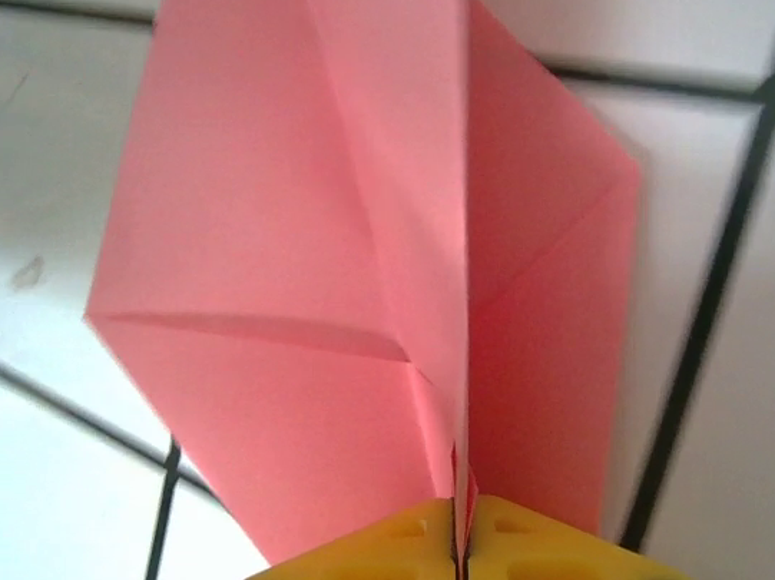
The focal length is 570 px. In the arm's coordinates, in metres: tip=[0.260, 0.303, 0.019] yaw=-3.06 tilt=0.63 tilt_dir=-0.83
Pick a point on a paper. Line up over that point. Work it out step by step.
Paper: pixel (361, 271)
Going straight down, the gripper lands at: (482, 511)
Gap right in the image ≈ -0.024 m
Gap up in the image ≈ 0.044 m
Image right, in the arm's axes = (cos(yaw), sin(yaw)) = (cos(-3.06), sin(-3.06)) = (-0.997, -0.082)
Image up, in the arm's axes = (-sin(yaw), cos(yaw)) = (0.082, -0.997)
Move = gap right × image right + gap up × image up = -0.024 × (-0.997, -0.082) + 0.044 × (0.082, -0.997) = (0.028, -0.042) m
Target = tip + move = (0.260, 0.303) + (0.028, -0.042) = (0.288, 0.261) m
Length of the move = √(0.028² + (-0.042)²) = 0.050 m
Lined up before moving (within 0.02 m)? 0.050 ≥ 0.02, so no
